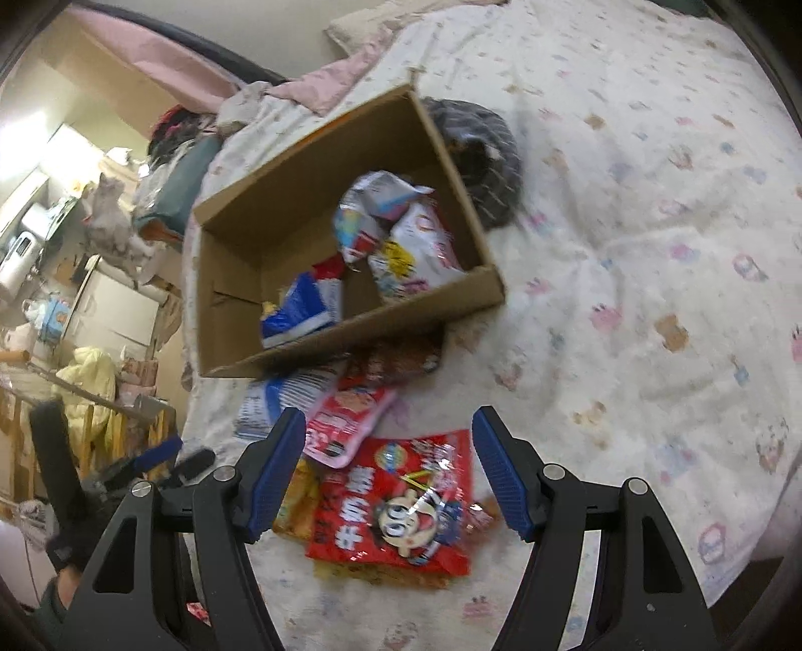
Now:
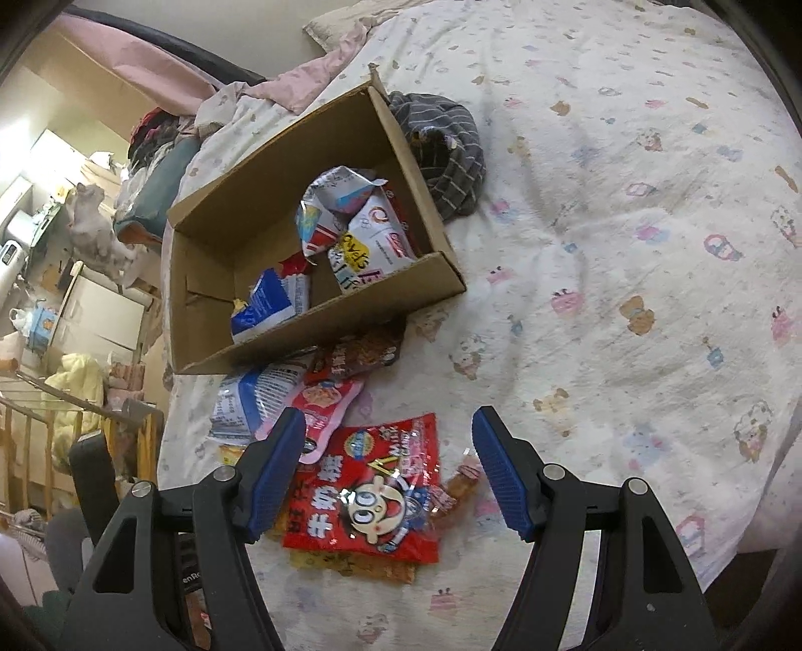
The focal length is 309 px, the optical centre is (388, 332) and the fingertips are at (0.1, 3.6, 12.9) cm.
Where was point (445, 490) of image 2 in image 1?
[482, 508]
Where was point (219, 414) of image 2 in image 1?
[244, 415]
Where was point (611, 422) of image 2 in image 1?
[644, 435]
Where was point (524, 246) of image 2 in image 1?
[561, 259]
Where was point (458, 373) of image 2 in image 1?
[499, 384]
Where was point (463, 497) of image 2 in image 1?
[498, 514]
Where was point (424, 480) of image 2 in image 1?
[456, 495]
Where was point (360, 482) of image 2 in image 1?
[391, 495]
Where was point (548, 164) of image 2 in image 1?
[584, 178]
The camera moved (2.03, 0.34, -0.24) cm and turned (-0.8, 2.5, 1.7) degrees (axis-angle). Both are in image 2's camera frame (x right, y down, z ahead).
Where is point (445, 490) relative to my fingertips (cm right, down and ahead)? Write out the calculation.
Match in image 1: (482, 508)
Lens distortion: too large to triangulate
Depth: about 17.9 cm
Right of the camera: about 3.7 cm
Down from the camera: about 10.2 cm
From the fingertips = (right, down, depth) - fingertips = (3.7, 10.2, 17.9) - (0.1, 3.6, 12.9) = (3.6, 6.6, 5.0) cm
Between the fingers? no
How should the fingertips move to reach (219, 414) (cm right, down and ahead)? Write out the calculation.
Match in image 1: (244, 415)
Lens distortion: too large to triangulate
Depth: about 24.2 cm
Right of the camera: about -15.3 cm
Down from the camera: about 7.4 cm
From the fingertips = (right, down, depth) - fingertips = (-15.3, 7.4, 24.2) - (0.1, 3.6, 12.9) = (-15.4, 3.8, 11.3) cm
Between the fingers? no
